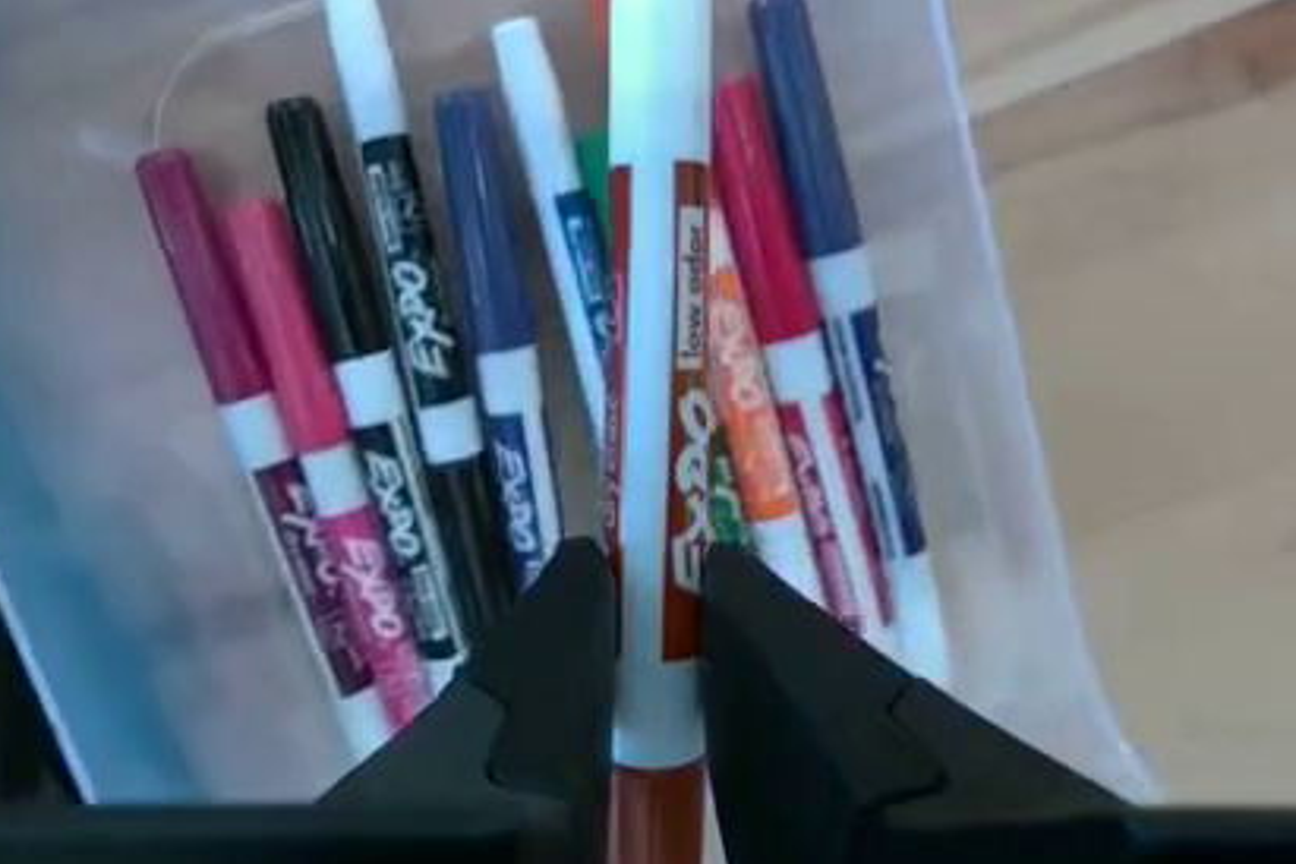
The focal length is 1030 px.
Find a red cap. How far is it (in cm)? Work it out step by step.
Location: (742, 143)
Edge pixels: (726, 84), (790, 338)
Span in the image = sqrt((790 - 726)^2 + (338 - 84)^2) = 262 px
True span: about 4.6 cm
Depth = focal length * true span / span in the image = 1030 * 4.6 / 262 = 18.1 cm
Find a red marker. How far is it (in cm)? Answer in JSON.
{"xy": [260, 244], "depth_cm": 18.5}
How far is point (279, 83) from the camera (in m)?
0.190
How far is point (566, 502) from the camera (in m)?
0.199
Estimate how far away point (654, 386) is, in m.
0.089
